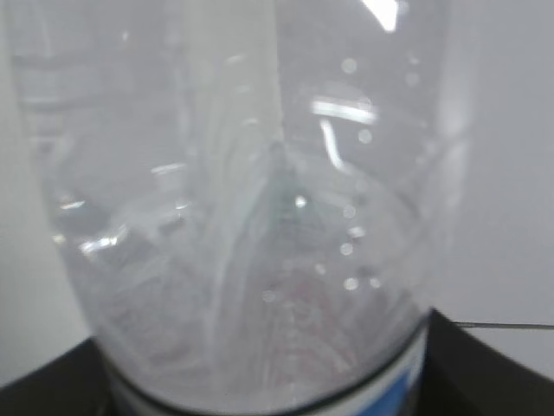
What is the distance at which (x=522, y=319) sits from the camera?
0.330 meters

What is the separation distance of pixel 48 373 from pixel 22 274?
0.177 m

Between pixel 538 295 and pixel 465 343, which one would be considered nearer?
pixel 465 343

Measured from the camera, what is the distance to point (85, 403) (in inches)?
2.34

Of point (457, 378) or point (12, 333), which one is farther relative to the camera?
point (12, 333)

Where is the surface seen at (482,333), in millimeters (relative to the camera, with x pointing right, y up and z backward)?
(159, -110, -335)

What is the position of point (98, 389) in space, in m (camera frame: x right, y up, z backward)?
(-0.027, -0.029, -0.063)

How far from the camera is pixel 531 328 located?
33.1cm

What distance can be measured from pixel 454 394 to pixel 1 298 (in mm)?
213

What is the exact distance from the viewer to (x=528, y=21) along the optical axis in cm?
29.4

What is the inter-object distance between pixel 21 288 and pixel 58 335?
0.045 m

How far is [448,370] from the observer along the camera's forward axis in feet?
0.219

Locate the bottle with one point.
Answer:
(242, 217)

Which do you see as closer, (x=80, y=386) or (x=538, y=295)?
(x=80, y=386)

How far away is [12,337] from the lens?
0.210 meters

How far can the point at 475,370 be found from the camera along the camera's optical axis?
67 millimetres

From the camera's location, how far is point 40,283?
9.12 inches

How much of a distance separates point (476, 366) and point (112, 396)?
2.19 inches
